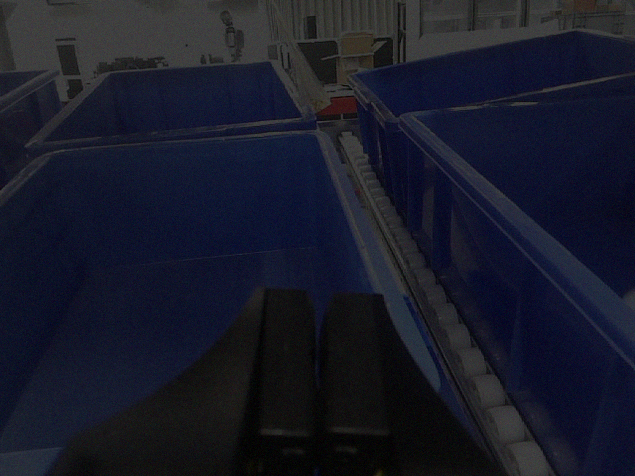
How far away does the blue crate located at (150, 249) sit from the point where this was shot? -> 0.618 m.
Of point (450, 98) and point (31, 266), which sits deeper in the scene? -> Point (450, 98).
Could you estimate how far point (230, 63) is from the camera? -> 1.020 m.
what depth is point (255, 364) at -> 0.086 m.
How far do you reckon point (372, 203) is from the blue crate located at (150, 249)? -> 0.349 m.
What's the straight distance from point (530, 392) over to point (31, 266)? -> 0.461 m.
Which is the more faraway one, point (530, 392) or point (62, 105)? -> Point (62, 105).
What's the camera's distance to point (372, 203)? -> 0.782 m.
